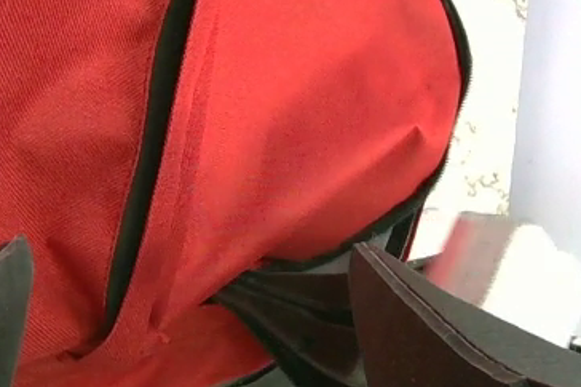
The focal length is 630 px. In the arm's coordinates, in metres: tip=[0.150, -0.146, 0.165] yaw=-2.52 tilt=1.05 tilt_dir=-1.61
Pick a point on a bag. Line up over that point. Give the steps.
Bag: at (136, 32)
Where the gripper would land: (27, 218)
Offset right in the image ≈ 0.038 m
Offset up in the image ≈ 0.059 m
Image right, in the arm's axes = (cos(yaw), sin(yaw)) = (cos(-2.52), sin(-2.52)) = (-0.813, -0.582)
Image up, in the arm's axes = (-sin(yaw), cos(yaw)) = (0.582, -0.813)
Move = offset right × image right + offset up × image up = 0.038 × (-0.813, -0.582) + 0.059 × (0.582, -0.813) = (0.003, -0.070) m
Goal = tip + move = (0.150, -0.146) + (0.003, -0.070) = (0.153, -0.216) m
Length of the move = √(0.003² + (-0.070)²) = 0.070 m
Already lined up (within 0.02 m)? 0.070 ≥ 0.02, so no
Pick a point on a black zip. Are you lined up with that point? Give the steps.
Black zip: at (174, 29)
Where the gripper would land: (27, 218)
Offset right in the image ≈ 0.051 m
Offset up in the image ≈ 0.062 m
Image right, in the arm's axes = (cos(yaw), sin(yaw)) = (cos(-2.52), sin(-2.52)) = (-0.813, -0.582)
Image up, in the arm's axes = (-sin(yaw), cos(yaw)) = (0.582, -0.813)
Move = offset right × image right + offset up × image up = 0.051 × (-0.813, -0.582) + 0.062 × (0.582, -0.813) = (-0.005, -0.080) m
Goal = tip + move = (0.150, -0.146) + (-0.005, -0.080) = (0.145, -0.226) m
Length of the move = √((-0.005)² + (-0.080)²) = 0.080 m
Lined up (within 0.02 m)? 0.080 ≥ 0.02, so no
